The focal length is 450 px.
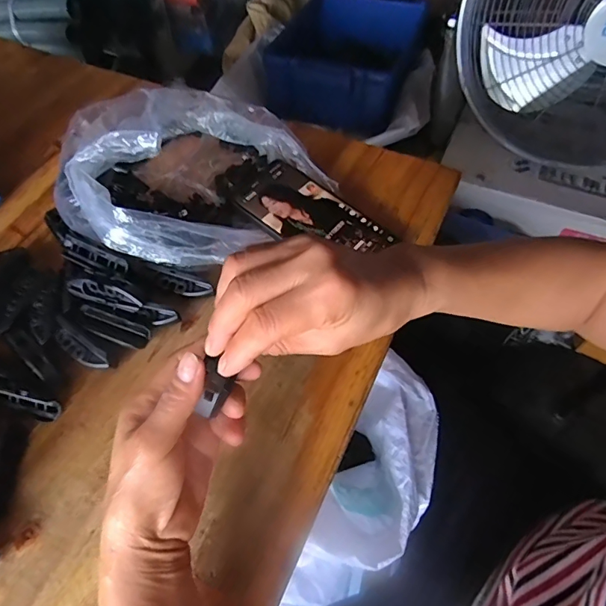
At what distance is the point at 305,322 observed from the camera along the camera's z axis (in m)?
0.221

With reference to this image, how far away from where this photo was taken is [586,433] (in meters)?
1.018

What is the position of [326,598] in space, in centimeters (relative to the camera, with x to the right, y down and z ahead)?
(3.8, 48.2, 72.0)

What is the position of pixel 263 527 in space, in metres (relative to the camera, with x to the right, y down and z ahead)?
(-0.027, 0.153, 0.301)

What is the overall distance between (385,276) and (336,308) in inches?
1.81

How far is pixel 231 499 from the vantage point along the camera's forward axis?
31.1 cm

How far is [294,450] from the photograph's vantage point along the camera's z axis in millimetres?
332

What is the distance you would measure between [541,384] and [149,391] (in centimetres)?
100.2

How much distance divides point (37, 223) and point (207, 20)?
952 mm

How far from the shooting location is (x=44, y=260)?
418 mm

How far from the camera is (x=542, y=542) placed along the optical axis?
360 mm

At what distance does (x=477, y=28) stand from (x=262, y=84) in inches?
16.45

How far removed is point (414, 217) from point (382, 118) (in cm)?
50.8

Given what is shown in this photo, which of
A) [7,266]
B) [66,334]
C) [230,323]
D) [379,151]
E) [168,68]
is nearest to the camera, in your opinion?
[230,323]

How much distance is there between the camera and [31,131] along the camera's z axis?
586mm

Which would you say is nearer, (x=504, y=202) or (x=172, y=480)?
(x=172, y=480)

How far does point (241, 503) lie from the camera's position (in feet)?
1.013

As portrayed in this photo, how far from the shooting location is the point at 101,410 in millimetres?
353

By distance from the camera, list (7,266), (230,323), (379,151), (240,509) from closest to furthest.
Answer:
(230,323) < (240,509) < (7,266) < (379,151)

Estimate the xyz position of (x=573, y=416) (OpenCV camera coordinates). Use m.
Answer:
(0.607, 0.257, 1.023)

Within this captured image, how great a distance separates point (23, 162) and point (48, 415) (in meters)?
0.382

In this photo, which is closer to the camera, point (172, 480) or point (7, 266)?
point (172, 480)

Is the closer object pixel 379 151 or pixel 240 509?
pixel 240 509
